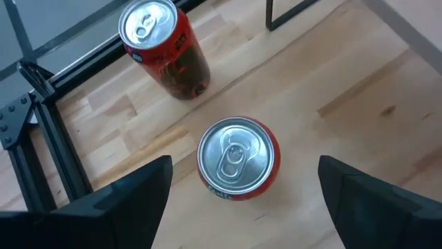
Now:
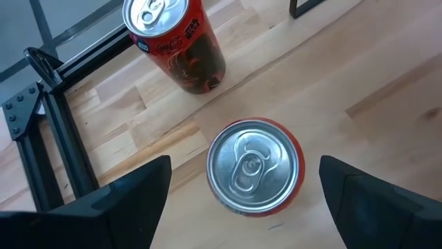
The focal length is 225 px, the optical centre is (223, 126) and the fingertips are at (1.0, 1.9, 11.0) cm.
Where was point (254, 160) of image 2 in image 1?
[237, 150]
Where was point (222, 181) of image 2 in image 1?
[210, 170]
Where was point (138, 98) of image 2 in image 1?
[129, 105]
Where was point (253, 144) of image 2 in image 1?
[236, 137]
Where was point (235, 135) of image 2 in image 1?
[221, 130]
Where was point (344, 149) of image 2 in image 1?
[318, 144]
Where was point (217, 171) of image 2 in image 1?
[206, 161]
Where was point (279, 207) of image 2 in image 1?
[259, 188]
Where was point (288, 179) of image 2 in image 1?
[266, 165]
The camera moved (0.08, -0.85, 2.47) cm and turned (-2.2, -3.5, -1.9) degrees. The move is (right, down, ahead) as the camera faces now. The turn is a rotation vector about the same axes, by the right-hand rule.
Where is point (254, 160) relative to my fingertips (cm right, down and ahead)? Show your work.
Match in image 1: (237, 150)
Lens distortion: small
Without the rotation = (237, 150) rotated by (2.2, 3.5, 1.9) degrees = (250, 142)
Disparity in y = 142 − 160 = -18 px
Pixels from centre = 142 − 126 = 16 px
Depth = (focal length × move down − pixels from centre × move ahead) ÷ disparity = (225 × (-0.85) − 16 × 2.47) ÷ (-18) = (-191.25 − 39.52) ÷ (-18) = -230.77 ÷ (-18) = 12.8 cm
Right of the camera = (x − centre x) × depth ÷ focal length = (254 − 223) × 12.8 ÷ 225 = 1.8 cm
Down from the camera = (y − centre y) × depth ÷ focal length = (160 − 126) × 12.8 ÷ 225 = 1.9 cm
Offset = (right, down, depth) − fingertips = (1.8, 1.9, 12.8) − (1.0, 1.9, 11.0) = (0.8, 0.0, 1.8) cm
Would the fingertips close on that exact spot? no
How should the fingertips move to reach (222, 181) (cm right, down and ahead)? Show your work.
Match in image 1: (210, 170)
Lens distortion: small
Without the rotation = (210, 170) rotated by (2.2, 3.5, 1.9) degrees = (223, 161)
Disparity in y = 161 − 181 = -20 px
Pixels from centre = 161 − 126 = 35 px
Depth = (focal length × move down − pixels from centre × move ahead) ÷ disparity = (225 × (-0.85) − 35 × 2.47) ÷ (-20) = (-191.25 − 86.45) ÷ (-20) = -277.7 ÷ (-20) = 13.9 cm
Right of the camera = (x − centre x) × depth ÷ focal length = (222 − 223) × 13.9 ÷ 225 = -0.1 cm
Down from the camera = (y − centre y) × depth ÷ focal length = (181 − 126) × 13.9 ÷ 225 = 3.4 cm
Offset = (right, down, depth) − fingertips = (-0.1, 3.4, 13.9) − (1.0, 1.9, 11.0) = (-1.1, 1.5, 2.9) cm
Would the fingertips close on that exact spot? no
